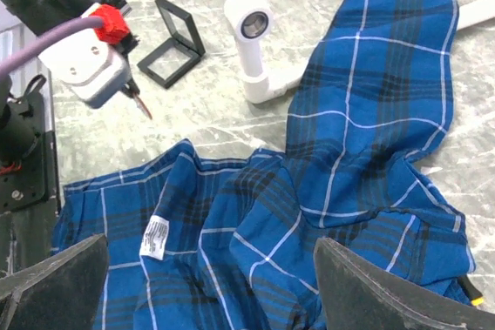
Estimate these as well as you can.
Prompt: how much do we shift the wrist sideways to center the fingers on the white label at (156, 231)
[cm]
Response: 6.7 cm to the left

Prompt: Would the garment at (210, 308) remain out ahead of the end effector after it moves 15 cm forward? (yes/no)
Response: no

